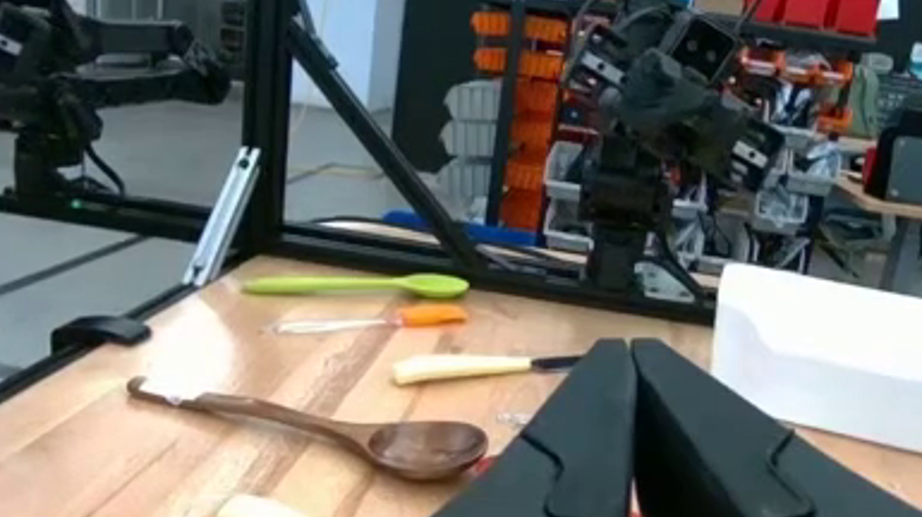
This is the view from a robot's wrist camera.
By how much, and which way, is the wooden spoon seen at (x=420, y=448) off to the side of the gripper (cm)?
8.7 centimeters left.
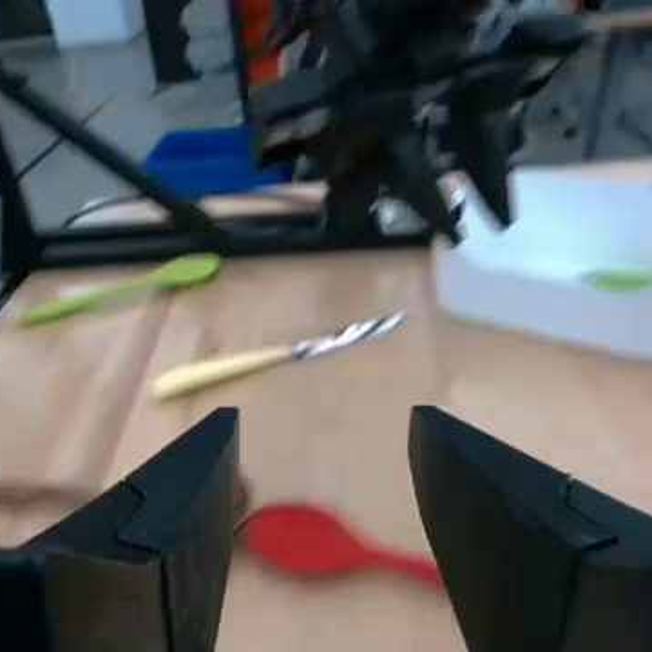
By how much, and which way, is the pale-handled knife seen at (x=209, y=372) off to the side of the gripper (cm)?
5.6 centimeters left.
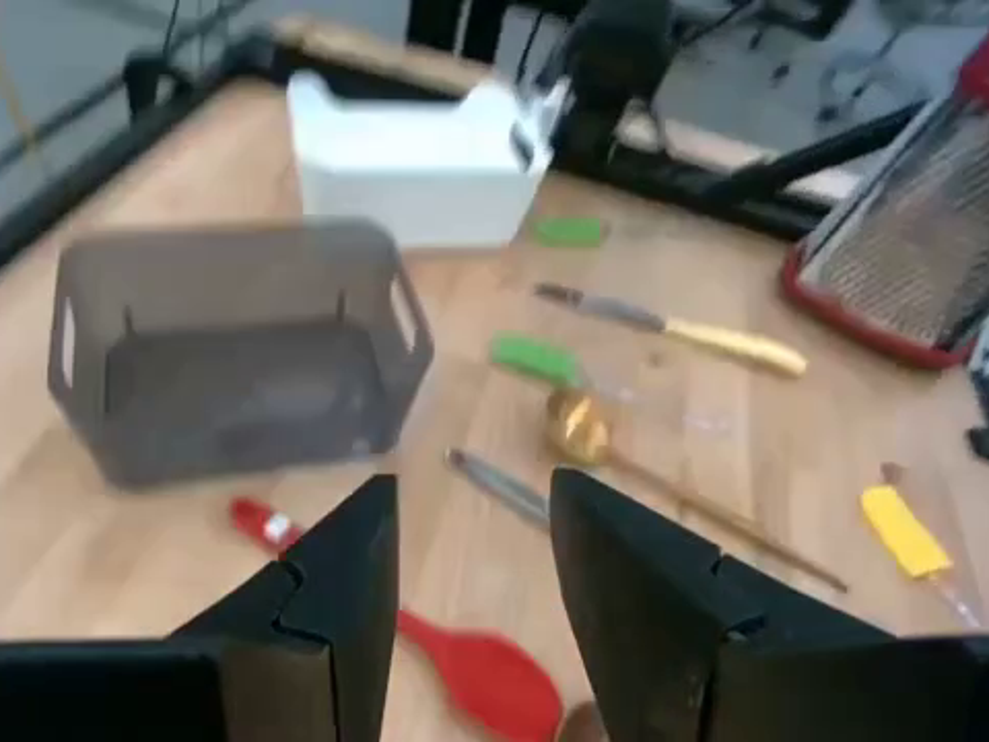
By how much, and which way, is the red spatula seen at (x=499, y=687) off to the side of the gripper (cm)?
3.3 centimeters right.
